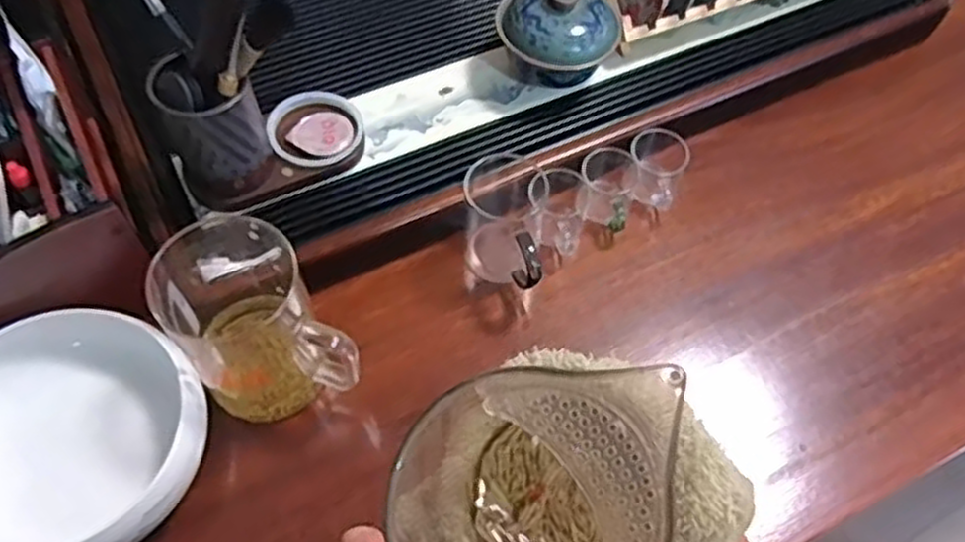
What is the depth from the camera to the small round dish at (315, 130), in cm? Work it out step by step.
Edge pixels: (265, 129), (364, 130)
Real size parallel to the image plane: about 8.9 cm
Apparent size = sqrt((364 - 265)^2 + (130 - 129)^2) = 99 px
Focal length: about 750 px
Depth = focal length * real size / apparent size = 750 * 8.9 / 99 = 67.4 cm
